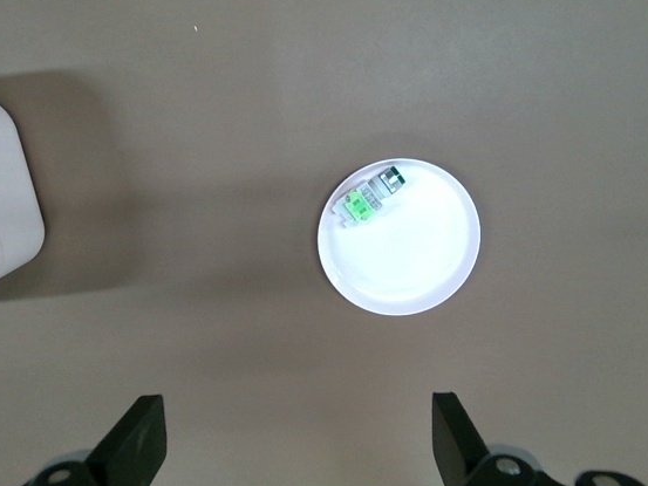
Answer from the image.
Input: Let me know the depth of the spot at pixel (468, 55). I need it in m.
Output: 0.478 m.
Input: Compute the depth of the spot at pixel (247, 26) in camera coordinates. I need it in m.
Output: 0.477 m.
Input: Depth to the spot at pixel (447, 11), please. I need it in m.
Output: 0.467 m.
